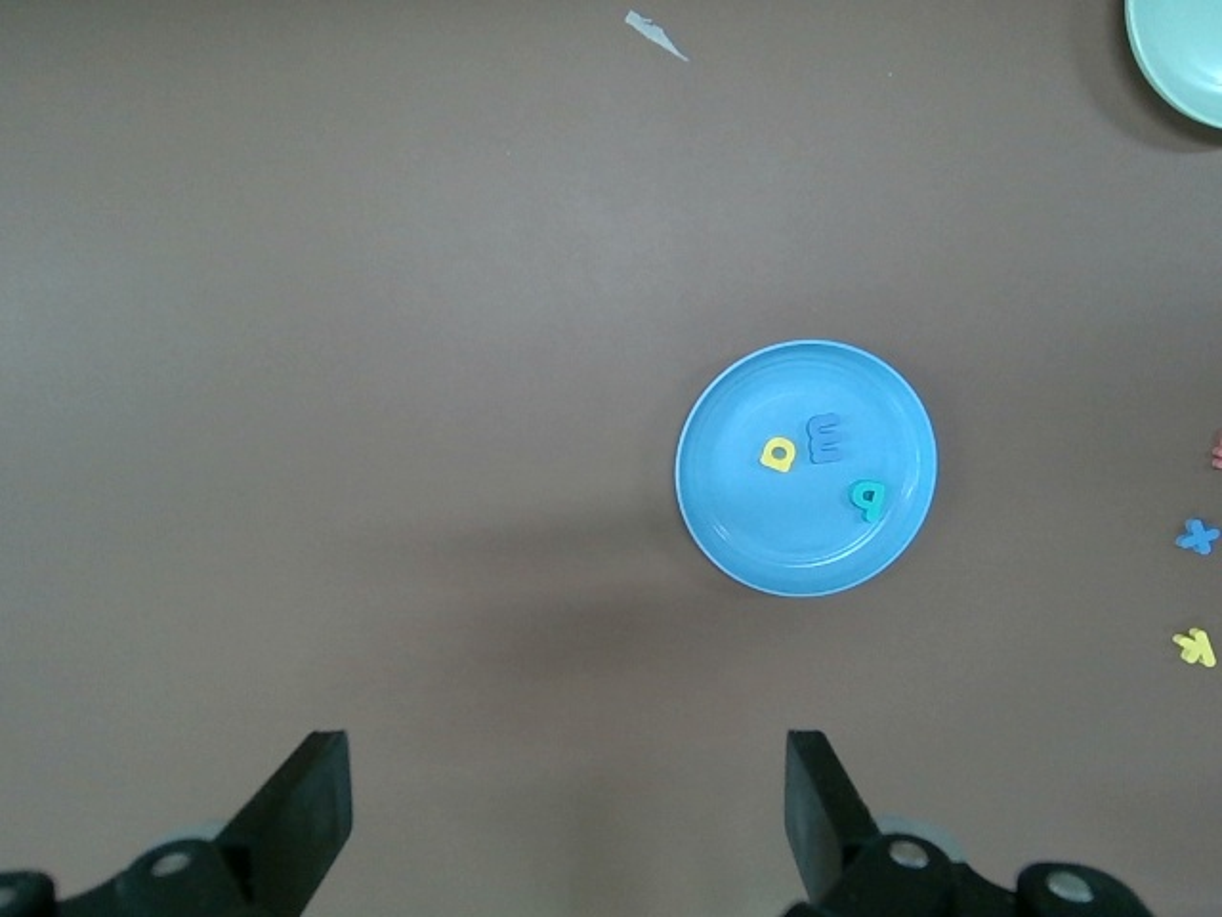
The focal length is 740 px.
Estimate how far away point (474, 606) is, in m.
0.599
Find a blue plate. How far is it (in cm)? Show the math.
Pixel: (808, 453)
Edges: (676, 468), (934, 468)
Size in the image = 934 − 676 = 258 px
Physical size ≈ 19.4 cm
Depth = focal length × physical size ÷ size in the image = 740 × 19.4 ÷ 258 = 55.6 cm
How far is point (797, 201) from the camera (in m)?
0.549
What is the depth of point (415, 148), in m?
0.545
